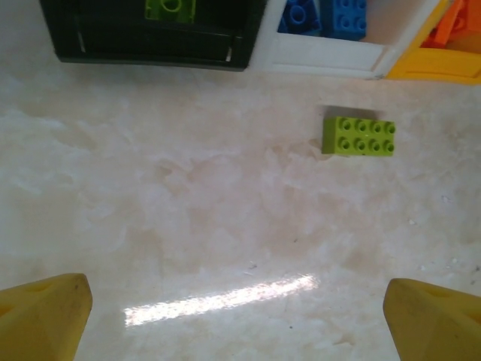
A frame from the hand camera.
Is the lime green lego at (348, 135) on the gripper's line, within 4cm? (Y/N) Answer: N
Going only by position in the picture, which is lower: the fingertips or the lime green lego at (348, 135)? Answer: In the picture, the fingertips appear lower than the lime green lego at (348, 135).
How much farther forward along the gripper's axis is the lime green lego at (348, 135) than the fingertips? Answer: I'd say 17.5cm.
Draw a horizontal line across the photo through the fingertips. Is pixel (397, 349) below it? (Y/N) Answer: Y.
